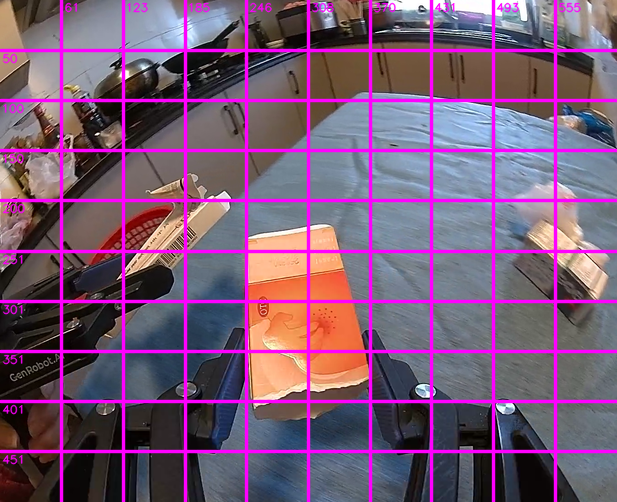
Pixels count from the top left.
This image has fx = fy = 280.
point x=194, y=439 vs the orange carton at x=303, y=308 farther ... The orange carton at x=303, y=308
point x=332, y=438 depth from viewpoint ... 13.8 cm
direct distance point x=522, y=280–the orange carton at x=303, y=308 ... 18.3 cm
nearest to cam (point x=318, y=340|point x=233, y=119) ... Point x=318, y=340
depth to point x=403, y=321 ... 18.2 cm
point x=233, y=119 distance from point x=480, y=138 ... 91.2 cm
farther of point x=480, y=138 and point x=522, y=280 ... Point x=480, y=138
